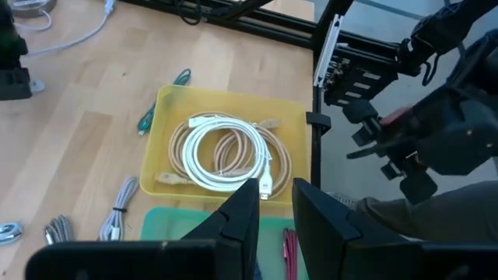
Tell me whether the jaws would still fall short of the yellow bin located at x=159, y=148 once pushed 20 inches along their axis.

No.

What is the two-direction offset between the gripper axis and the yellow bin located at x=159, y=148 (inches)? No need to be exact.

Left: 7 inches, down: 4 inches.

